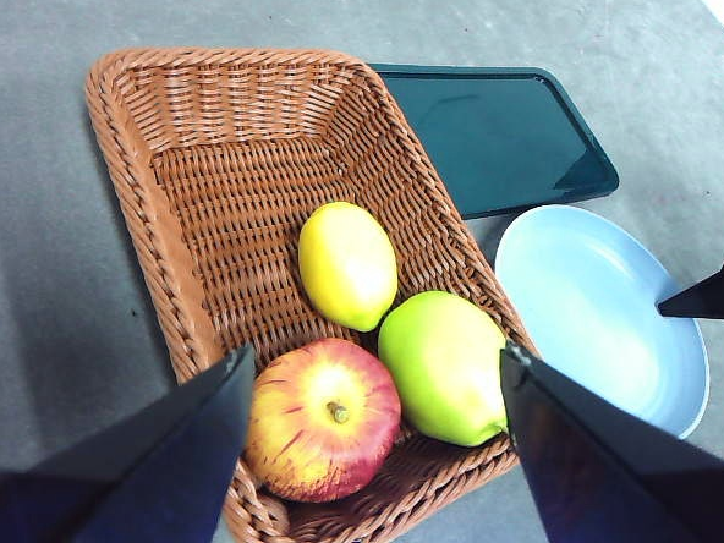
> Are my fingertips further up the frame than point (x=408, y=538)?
Yes.
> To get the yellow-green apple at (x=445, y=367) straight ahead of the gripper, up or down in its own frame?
Down.
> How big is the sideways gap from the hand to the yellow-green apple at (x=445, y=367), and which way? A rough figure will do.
Right: 3 cm.
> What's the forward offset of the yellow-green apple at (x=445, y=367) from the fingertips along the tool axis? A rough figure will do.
13 cm.
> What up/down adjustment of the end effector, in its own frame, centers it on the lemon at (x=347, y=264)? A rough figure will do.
Down: 4 cm.
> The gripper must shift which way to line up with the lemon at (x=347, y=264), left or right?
Left.
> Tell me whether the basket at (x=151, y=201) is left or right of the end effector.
Left.
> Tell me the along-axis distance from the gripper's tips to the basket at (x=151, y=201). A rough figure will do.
16 cm.
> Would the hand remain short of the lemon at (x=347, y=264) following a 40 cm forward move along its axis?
No.
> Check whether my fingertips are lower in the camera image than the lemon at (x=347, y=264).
Yes.
